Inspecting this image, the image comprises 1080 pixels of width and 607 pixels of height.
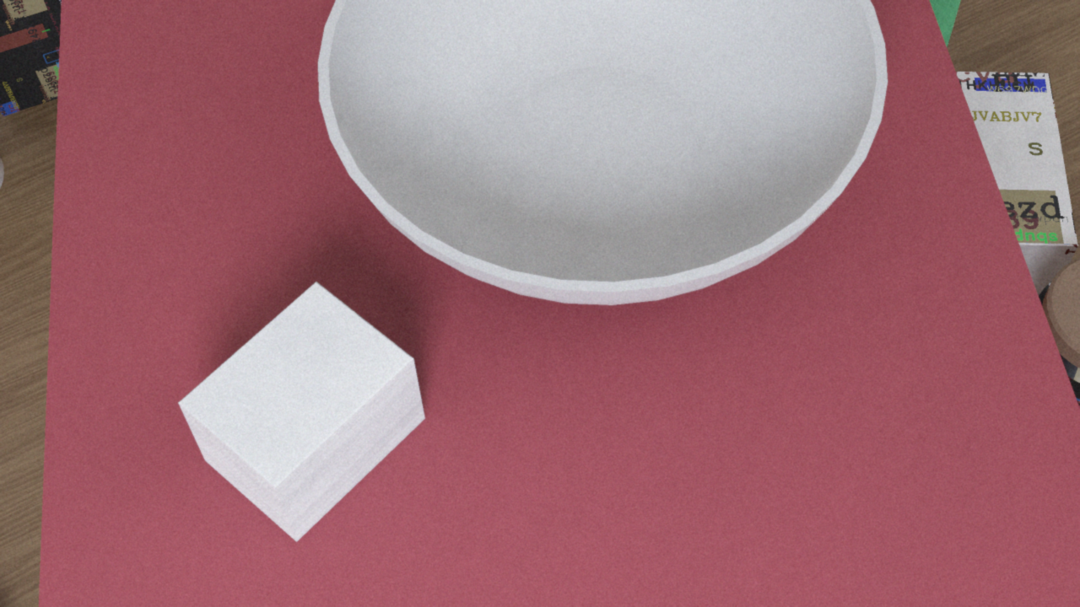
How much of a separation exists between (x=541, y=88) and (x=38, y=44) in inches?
23.39

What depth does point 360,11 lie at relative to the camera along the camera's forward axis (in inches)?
18.03

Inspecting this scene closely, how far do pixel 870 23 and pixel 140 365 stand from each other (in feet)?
0.749

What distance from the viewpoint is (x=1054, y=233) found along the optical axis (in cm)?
85.7

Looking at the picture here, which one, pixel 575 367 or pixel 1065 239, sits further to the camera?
pixel 1065 239

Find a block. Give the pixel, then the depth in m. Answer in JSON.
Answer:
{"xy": [305, 409], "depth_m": 0.393}

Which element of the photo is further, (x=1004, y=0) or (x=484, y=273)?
(x=1004, y=0)

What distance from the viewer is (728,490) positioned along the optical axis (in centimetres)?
41.5

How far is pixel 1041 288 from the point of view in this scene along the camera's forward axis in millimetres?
890

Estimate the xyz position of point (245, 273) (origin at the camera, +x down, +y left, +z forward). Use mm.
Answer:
(-9, 86, 456)

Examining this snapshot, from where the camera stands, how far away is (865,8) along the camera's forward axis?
1.454 feet

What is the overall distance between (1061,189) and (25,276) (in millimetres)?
612

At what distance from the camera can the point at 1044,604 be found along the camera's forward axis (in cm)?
39.6

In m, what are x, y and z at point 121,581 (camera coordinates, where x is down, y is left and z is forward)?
(0.072, 0.109, 0.406)

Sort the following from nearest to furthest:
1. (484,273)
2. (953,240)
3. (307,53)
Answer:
1. (484,273)
2. (953,240)
3. (307,53)

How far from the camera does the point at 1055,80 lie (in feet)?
3.308

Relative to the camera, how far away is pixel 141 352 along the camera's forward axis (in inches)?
17.43

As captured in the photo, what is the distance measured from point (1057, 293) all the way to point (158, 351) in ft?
1.659
